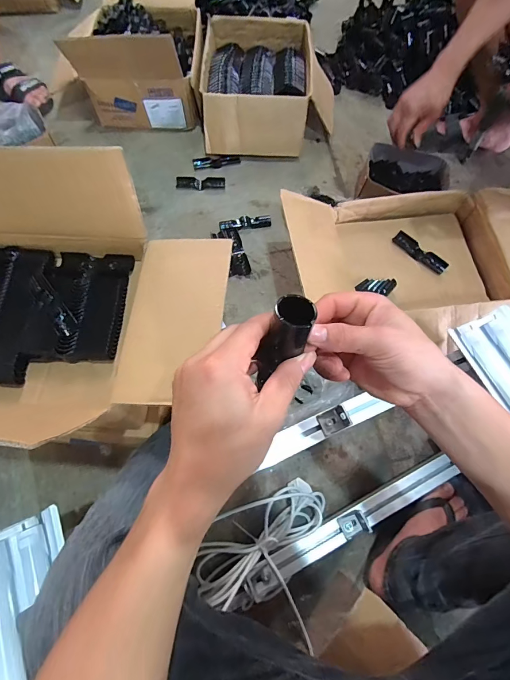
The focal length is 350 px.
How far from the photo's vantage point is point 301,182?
3.197ft

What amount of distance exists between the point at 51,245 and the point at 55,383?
24.3 cm

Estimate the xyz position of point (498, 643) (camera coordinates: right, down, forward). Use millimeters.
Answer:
(236, 294, 341)

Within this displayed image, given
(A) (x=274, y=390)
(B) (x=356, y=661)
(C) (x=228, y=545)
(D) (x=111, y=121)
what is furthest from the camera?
(D) (x=111, y=121)

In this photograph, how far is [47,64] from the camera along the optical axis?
3.732 feet

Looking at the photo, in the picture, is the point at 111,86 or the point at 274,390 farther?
the point at 111,86

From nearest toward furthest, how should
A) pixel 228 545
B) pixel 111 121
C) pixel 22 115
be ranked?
pixel 228 545
pixel 22 115
pixel 111 121

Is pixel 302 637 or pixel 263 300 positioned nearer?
pixel 302 637

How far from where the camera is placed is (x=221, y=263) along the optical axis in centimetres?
51.4

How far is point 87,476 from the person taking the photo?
2.237 ft

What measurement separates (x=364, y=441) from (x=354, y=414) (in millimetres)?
206

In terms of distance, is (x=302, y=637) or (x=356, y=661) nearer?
(x=356, y=661)

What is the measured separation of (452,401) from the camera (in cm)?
28.1

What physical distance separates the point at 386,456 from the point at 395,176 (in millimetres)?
751

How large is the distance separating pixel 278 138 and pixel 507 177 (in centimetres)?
67.7

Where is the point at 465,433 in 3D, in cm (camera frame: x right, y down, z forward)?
(16.9, 7.5, 28.2)

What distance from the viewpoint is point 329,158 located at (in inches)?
40.15

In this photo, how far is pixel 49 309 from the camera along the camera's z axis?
542 mm

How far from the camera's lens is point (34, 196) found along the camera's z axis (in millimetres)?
531

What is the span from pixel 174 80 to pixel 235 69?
0.24 meters

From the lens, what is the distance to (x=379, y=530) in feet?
2.13

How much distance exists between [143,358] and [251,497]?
367 mm

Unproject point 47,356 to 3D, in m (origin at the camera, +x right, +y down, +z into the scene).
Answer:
(-0.307, 0.024, 0.520)
